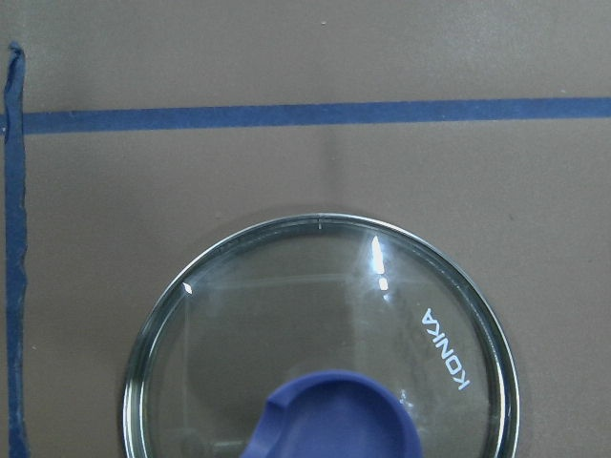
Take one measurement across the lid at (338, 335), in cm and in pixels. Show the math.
Physical size ≈ 16.5 cm
Endpoints: (138, 335), (502, 335)
Size in the image = 502 - 138 = 364 px
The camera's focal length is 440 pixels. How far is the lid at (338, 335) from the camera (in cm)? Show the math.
Depth = focal length × physical size / size in the image = 440 × 16.5 / 364 = 19.9 cm
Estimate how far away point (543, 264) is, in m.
0.209
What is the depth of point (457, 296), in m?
0.204
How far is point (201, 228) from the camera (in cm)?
20.4
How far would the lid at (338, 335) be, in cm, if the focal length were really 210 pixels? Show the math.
Depth = focal length × physical size / size in the image = 210 × 16.5 / 364 = 9.5 cm
